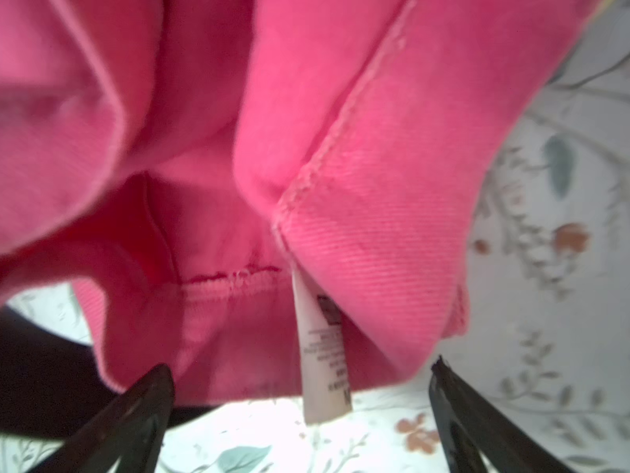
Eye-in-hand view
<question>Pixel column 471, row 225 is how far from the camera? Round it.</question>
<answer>0.11 m</answer>
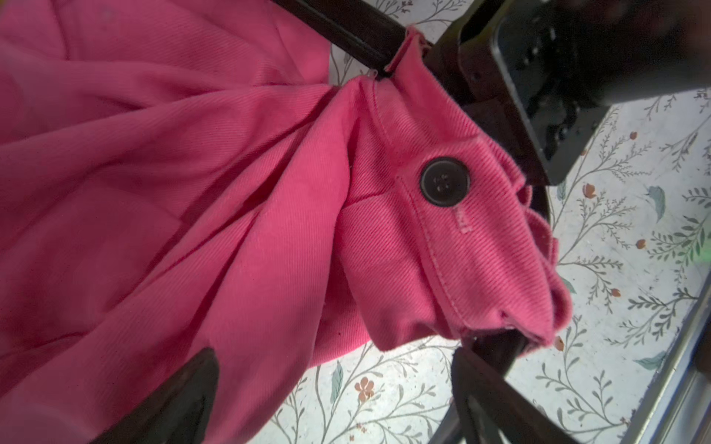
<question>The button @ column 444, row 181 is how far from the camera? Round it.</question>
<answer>0.10 m</answer>
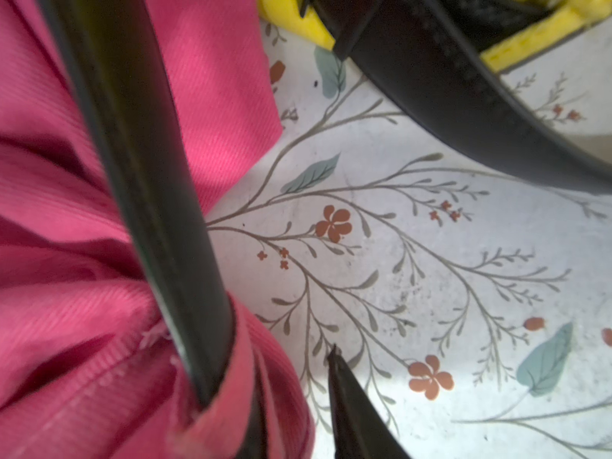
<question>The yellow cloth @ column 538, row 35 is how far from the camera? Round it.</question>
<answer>0.08 m</answer>
